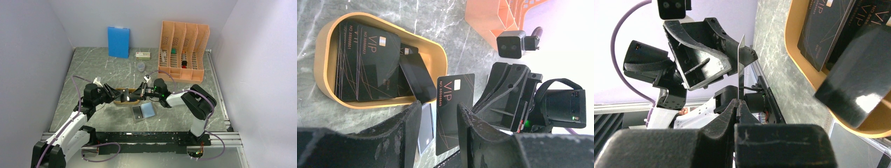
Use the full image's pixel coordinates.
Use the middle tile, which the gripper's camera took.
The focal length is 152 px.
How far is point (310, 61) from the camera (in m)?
0.16
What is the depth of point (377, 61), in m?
0.19
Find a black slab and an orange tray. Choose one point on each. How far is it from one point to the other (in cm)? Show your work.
Black slab: at (418, 78), depth ≈ 25.1 cm
Orange tray: at (321, 52), depth ≈ 13.8 cm
Offset in the image plane ≈ 7.2 cm
Depth offset = 25.1 - 13.8 = 11.3 cm
Total distance = √(offset in the image plane² + depth offset²) = √(7.2² + 11.3²) = 13.4 cm
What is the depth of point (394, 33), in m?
0.20
